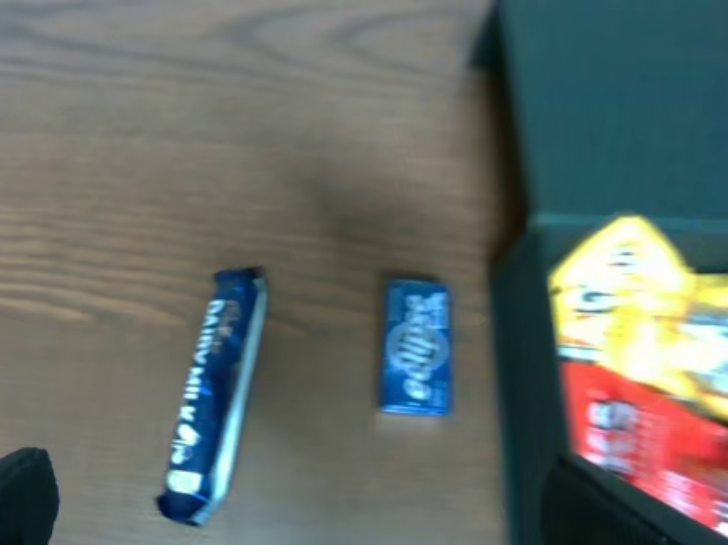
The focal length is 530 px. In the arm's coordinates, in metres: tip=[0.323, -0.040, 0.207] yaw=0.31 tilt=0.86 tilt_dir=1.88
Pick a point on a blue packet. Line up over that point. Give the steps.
Blue packet: at (209, 428)
Going straight down, the gripper lands at: (288, 505)
Offset right in the image: about -0.043 m
Offset up in the image: about 0.038 m
Image right, in the arm's axes = (cos(yaw), sin(yaw)) = (cos(0.31), sin(0.31)) = (0.952, 0.305)
Image up, in the arm's axes = (-sin(yaw), cos(yaw)) = (-0.305, 0.952)
Move = offset right * image right + offset up * image up = -0.043 * (0.952, 0.305) + 0.038 * (-0.305, 0.952) = (-0.053, 0.023) m
Goal = tip + move = (0.323, -0.040) + (-0.053, 0.023) = (0.270, -0.017) m
Distance to move = sqrt((-0.053)^2 + 0.023^2) = 0.058 m
Already lined up (within 0.02 m)? 0.058 >= 0.02, so no
